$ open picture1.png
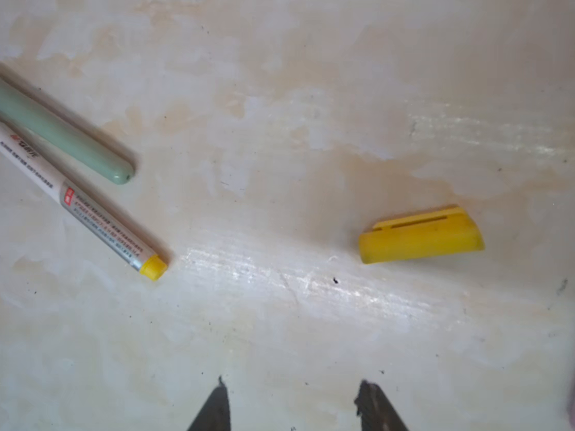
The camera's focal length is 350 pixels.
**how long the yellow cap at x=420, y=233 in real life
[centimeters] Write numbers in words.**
four centimetres

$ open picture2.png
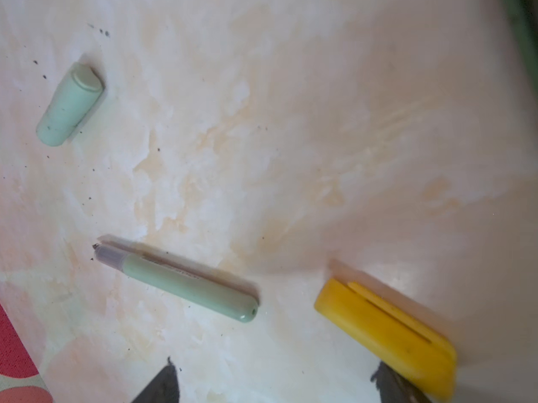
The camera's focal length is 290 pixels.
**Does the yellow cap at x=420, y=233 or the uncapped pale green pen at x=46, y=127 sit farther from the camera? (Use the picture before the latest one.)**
the uncapped pale green pen

